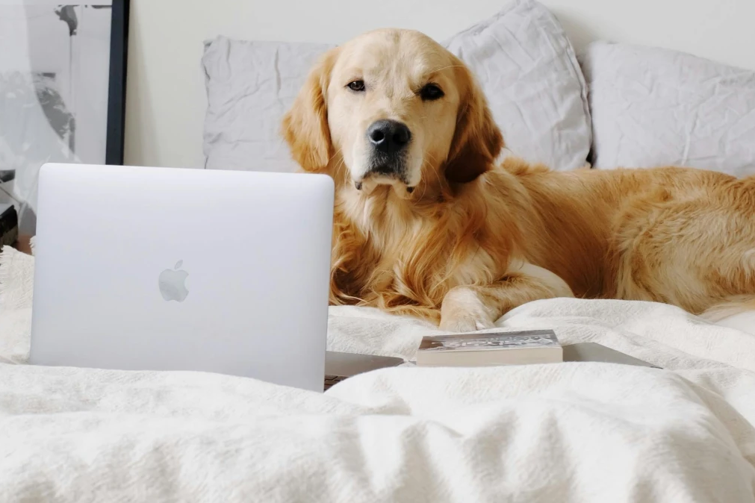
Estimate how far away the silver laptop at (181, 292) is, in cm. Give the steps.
Endpoints: (34, 277), (328, 277)
Real span ≈ 31.5 cm
Span in the image = 328 − 34 = 294 px
Focal length ≈ 1360 px
Distance from the camera = focal length × real span ÷ span in the image = 1360 × 31.5 ÷ 294 = 145.7 cm
